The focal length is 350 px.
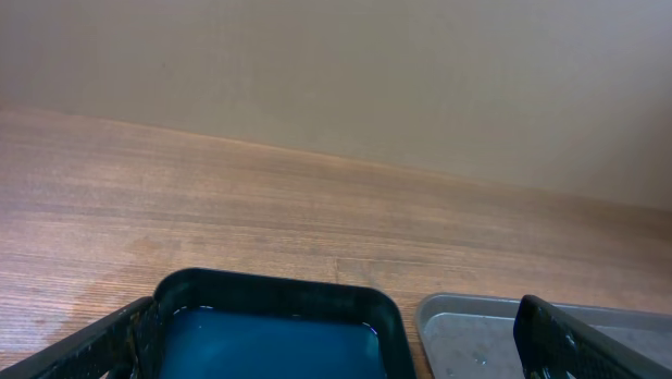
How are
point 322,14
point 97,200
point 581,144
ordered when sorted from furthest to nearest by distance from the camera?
point 581,144, point 322,14, point 97,200

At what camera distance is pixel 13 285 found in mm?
277

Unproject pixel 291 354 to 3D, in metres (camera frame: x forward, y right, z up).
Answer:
(0.274, -0.034, -0.128)

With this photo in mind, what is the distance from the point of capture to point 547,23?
55.2cm

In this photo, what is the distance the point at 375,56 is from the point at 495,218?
1.057 feet

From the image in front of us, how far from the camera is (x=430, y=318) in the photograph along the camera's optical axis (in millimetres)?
340

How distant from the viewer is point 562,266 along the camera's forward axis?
48.2 centimetres

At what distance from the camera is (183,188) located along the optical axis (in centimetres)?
44.5

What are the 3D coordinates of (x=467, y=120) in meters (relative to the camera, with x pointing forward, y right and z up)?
(0.627, 0.234, 0.123)

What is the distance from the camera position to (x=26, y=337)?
0.245 meters

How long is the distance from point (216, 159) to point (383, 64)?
0.979 feet

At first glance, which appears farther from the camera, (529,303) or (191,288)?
(191,288)

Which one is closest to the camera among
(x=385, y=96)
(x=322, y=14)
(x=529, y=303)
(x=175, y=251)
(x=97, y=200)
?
(x=529, y=303)

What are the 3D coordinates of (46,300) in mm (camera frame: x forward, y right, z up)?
(272, -225, -86)

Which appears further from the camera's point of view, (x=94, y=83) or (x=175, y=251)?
(x=94, y=83)

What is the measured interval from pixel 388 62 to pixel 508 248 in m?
0.334

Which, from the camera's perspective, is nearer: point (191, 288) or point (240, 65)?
point (191, 288)

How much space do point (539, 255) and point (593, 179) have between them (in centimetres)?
35.4

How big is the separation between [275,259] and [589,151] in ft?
2.179

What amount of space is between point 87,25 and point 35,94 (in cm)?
14.4

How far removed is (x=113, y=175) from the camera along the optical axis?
17.14 inches

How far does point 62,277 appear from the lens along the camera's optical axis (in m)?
0.293

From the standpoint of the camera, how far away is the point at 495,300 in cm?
36.4
